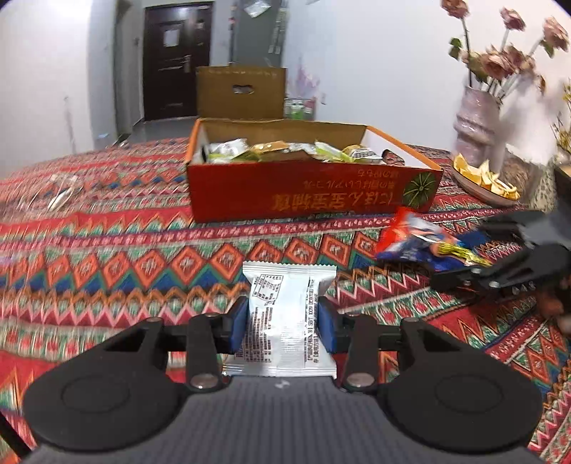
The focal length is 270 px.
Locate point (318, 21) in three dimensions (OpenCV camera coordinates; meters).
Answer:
(0.276, -1.698, 1.572)

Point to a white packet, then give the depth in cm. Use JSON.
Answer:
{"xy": [286, 314], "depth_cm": 12.6}

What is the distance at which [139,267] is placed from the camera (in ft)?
0.710

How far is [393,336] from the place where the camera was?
8.9 centimetres

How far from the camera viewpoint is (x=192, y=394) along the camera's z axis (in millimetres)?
54

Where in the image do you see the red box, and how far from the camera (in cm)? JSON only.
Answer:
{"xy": [311, 193], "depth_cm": 28.3}

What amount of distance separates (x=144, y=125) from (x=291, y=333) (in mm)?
4562

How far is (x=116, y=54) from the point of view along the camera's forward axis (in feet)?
7.332

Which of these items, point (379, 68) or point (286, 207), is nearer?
point (286, 207)

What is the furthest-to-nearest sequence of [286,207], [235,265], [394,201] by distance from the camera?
[394,201] > [286,207] > [235,265]

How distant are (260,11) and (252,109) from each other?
211.5 cm

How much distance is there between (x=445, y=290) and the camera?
0.728 ft

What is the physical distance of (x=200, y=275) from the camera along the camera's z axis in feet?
0.719

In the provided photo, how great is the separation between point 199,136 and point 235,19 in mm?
2795

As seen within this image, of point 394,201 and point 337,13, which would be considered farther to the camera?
point 337,13

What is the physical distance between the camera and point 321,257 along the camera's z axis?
25.3 cm

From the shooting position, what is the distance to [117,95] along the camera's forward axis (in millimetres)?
2582

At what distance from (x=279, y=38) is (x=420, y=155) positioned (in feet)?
9.382

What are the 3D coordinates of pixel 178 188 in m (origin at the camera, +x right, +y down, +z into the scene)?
(-0.145, -0.068, 0.343)
